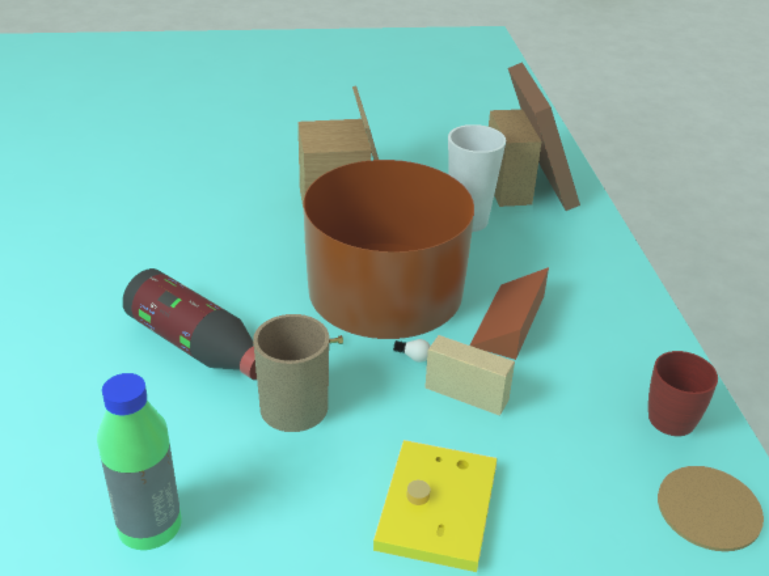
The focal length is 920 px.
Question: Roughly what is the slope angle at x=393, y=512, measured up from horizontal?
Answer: Around 0°.

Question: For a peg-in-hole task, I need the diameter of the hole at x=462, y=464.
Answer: Around 1.1 centimeters.

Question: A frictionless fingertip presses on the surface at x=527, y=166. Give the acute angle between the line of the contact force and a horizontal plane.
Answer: Around 0°.

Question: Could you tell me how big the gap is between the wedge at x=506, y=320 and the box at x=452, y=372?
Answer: Around 5.4 centimeters.

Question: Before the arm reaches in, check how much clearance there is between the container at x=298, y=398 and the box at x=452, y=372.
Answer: Around 9.4 centimeters.

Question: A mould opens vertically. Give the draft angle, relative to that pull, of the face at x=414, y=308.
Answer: Around 2°.

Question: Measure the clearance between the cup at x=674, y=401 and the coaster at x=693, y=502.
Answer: Around 3.7 centimeters.

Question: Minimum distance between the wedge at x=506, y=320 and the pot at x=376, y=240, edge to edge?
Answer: Around 2.9 centimeters.

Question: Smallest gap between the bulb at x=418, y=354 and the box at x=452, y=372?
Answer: Around 1.4 centimeters.

